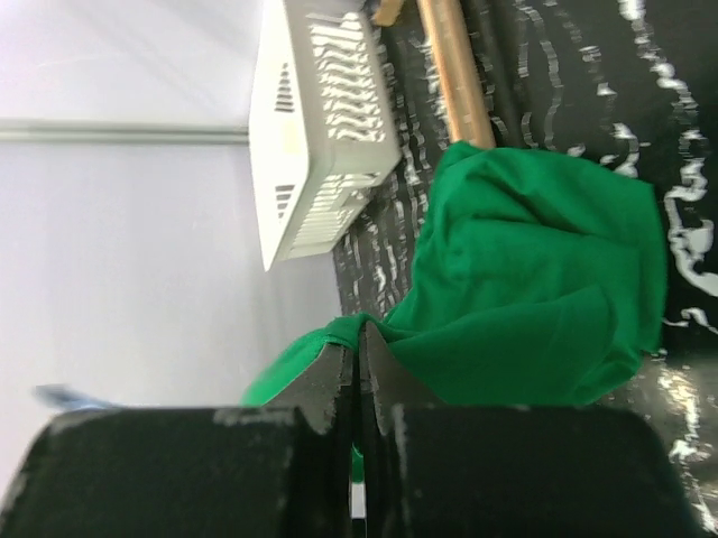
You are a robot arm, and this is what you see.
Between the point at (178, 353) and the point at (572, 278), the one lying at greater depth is the point at (178, 353).
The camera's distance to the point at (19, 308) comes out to 76 cm.
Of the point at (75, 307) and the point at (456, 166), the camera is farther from the point at (75, 307).
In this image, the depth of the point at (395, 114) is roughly 59 cm.
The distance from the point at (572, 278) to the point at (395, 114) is 39 cm.
